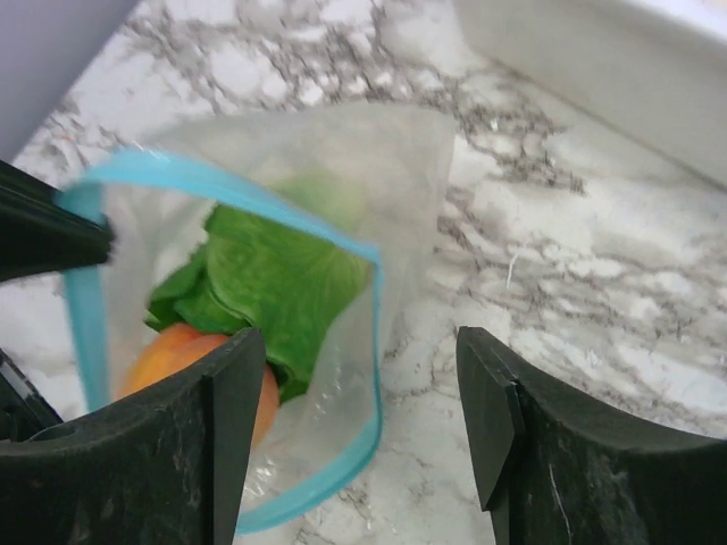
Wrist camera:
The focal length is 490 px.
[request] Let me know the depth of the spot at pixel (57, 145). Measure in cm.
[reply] Maybe 54.6 centimetres.
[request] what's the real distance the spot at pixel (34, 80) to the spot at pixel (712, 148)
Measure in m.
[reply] My estimate is 0.670 metres.
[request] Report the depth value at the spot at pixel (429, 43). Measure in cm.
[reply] That's 42.9 centimetres.
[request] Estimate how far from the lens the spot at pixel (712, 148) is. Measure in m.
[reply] Roughly 0.283 metres.
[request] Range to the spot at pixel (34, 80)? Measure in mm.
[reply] The spot at pixel (34, 80) sits about 575 millimetres away.
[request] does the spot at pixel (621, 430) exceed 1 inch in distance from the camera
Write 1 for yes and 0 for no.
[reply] 1
